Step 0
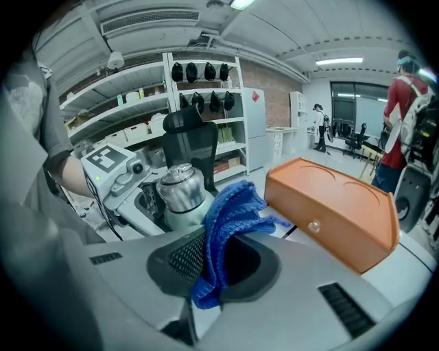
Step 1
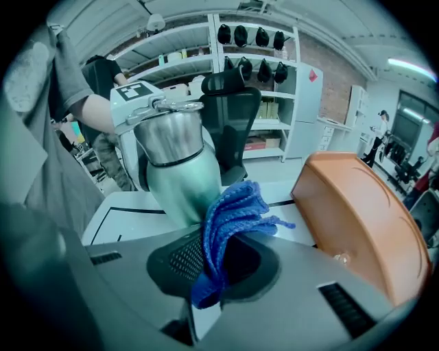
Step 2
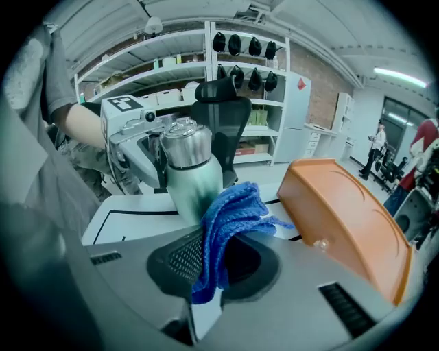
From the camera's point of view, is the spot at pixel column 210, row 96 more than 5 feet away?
no
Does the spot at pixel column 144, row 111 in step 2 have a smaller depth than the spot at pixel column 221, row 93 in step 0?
yes
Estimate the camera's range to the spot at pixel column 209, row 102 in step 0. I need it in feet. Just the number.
5.5
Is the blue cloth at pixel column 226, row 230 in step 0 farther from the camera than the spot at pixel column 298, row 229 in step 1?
no
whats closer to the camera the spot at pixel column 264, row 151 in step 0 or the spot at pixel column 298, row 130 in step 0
spot at pixel column 264, row 151 in step 0
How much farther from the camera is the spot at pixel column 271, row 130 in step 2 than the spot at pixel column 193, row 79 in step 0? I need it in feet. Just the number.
1.4
